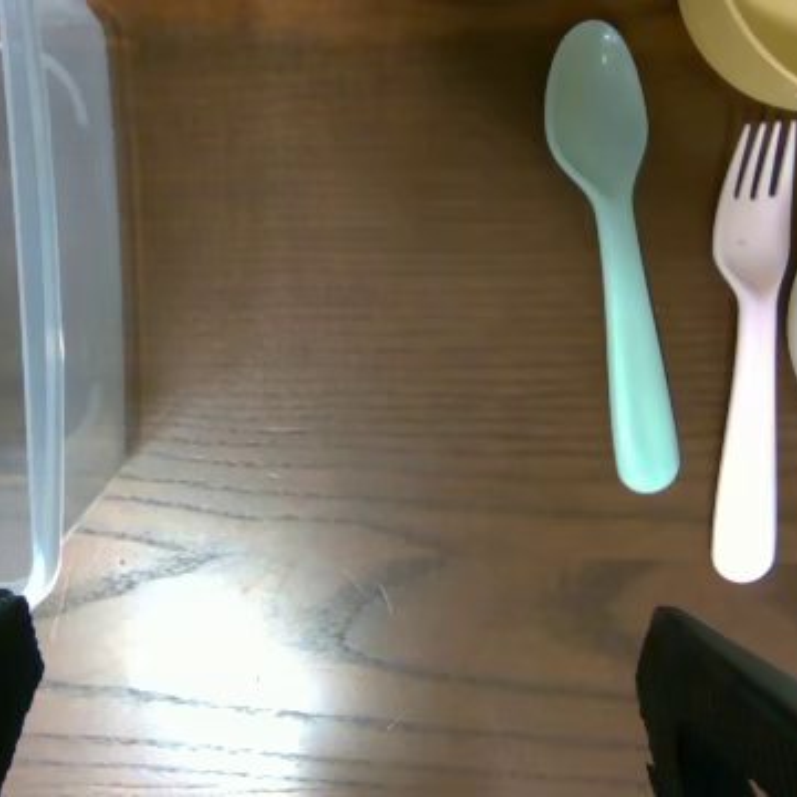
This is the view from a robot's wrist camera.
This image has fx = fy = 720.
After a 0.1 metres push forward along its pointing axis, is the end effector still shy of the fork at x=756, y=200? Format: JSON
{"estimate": true}

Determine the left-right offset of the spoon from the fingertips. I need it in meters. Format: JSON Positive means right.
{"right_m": 0.087}

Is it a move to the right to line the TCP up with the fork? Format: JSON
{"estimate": true}

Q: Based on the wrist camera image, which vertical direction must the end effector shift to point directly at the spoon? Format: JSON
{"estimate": "up"}

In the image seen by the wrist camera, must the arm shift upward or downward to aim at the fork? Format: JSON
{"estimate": "up"}

